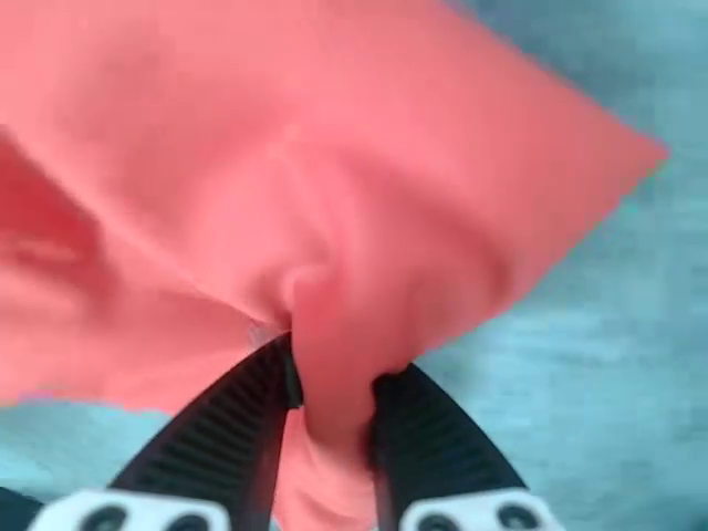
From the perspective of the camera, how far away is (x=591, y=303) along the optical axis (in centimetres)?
12.3

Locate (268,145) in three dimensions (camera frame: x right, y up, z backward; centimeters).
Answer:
(-2.2, 2.7, -11.2)

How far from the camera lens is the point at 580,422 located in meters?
0.155

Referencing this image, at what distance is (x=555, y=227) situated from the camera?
0.109m

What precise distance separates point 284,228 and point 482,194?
1.84 inches

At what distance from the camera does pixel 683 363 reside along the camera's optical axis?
0.134m

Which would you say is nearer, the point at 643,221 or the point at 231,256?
the point at 643,221

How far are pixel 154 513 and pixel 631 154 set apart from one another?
0.339 ft

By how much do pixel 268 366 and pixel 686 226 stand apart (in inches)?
3.77

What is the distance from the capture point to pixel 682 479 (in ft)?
0.560

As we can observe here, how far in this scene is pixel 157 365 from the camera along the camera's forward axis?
0.152 m

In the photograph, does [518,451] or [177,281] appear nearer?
[177,281]

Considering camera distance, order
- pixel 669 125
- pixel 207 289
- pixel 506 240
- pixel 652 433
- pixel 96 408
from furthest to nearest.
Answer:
1. pixel 96 408
2. pixel 652 433
3. pixel 207 289
4. pixel 506 240
5. pixel 669 125

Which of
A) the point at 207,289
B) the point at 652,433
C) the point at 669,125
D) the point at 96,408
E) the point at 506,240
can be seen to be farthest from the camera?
the point at 96,408

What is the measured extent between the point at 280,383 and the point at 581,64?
87 mm

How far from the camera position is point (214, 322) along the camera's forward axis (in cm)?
14.1

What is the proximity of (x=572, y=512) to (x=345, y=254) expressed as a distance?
151mm

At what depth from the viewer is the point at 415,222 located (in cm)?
11.2

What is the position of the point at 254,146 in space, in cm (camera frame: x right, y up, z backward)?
(-2.5, 2.7, -11.3)

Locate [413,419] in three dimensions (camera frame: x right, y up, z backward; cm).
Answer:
(1.0, -3.0, -9.9)

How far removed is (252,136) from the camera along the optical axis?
111 millimetres

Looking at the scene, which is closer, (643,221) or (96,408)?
(643,221)

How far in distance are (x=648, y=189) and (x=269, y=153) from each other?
0.080 meters
